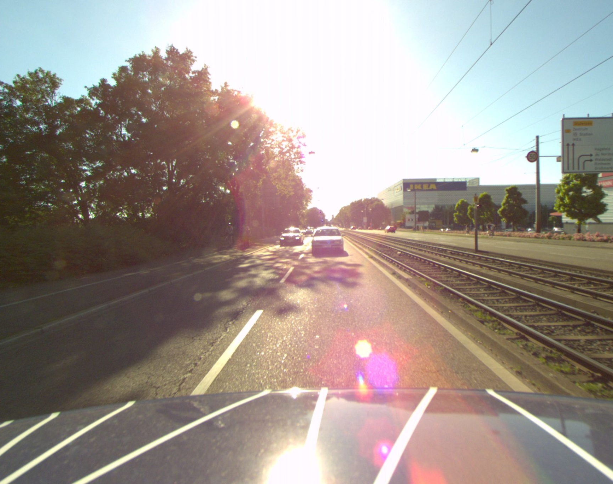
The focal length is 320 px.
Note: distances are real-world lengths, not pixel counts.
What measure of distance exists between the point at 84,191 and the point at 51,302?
51.3 feet

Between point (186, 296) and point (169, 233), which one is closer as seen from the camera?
point (186, 296)

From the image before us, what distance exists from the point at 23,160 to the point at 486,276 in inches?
834

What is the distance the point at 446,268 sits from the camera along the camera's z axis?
12094 millimetres

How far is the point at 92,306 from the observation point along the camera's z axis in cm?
727

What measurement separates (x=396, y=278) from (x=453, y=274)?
3.32 meters

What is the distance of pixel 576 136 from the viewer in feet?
61.9

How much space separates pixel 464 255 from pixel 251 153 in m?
14.3

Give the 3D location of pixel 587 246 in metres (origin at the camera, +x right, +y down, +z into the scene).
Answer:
(20.10, 0.35, 21.82)

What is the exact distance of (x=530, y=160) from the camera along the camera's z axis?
1957 centimetres

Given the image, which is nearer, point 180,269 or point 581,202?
point 180,269

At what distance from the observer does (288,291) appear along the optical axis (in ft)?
26.9

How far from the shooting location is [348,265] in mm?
12465

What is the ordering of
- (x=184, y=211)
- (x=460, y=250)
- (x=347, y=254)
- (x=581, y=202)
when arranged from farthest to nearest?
(x=581, y=202) > (x=184, y=211) > (x=460, y=250) > (x=347, y=254)

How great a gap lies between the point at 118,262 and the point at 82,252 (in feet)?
6.22

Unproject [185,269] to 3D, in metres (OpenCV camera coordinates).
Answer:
(-4.73, 1.06, 13.04)

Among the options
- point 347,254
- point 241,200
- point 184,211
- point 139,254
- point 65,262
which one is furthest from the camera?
point 241,200

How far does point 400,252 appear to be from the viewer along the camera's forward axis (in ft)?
64.1

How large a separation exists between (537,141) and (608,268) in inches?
1178

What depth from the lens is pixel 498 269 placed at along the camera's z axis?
12.3 meters

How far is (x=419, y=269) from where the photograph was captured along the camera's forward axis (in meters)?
12.9

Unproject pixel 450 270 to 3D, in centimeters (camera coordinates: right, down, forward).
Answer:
(526, 102, 1143)
